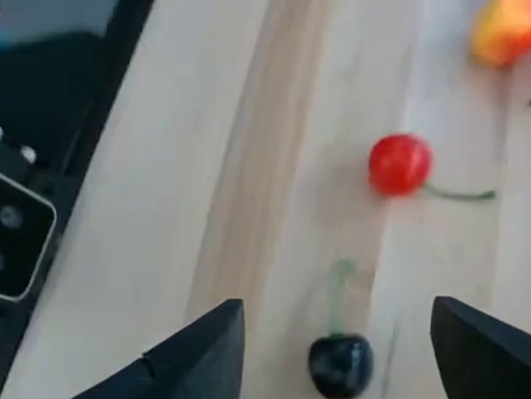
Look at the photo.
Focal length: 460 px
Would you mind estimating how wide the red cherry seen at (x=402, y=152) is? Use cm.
2.4 cm
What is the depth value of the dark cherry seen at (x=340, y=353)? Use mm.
159 mm
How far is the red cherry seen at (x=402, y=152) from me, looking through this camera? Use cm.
18.0 cm
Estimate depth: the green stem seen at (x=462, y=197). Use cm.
19.3 cm
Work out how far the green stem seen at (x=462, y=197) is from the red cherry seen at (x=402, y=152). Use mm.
35 mm
